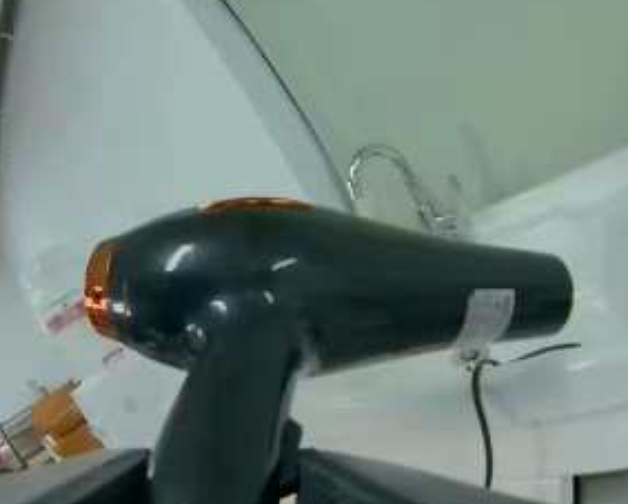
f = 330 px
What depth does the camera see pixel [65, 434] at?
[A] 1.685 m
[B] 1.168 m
[A] 1.685 m
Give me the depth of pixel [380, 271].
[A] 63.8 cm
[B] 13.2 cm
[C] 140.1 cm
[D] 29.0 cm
[B] 13.2 cm
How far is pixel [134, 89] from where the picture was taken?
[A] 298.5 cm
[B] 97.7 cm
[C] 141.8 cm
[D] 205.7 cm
[B] 97.7 cm
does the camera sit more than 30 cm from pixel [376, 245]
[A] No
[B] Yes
[A] No
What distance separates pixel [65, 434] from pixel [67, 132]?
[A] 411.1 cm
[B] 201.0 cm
[B] 201.0 cm
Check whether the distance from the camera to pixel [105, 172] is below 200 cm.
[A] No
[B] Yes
[B] Yes
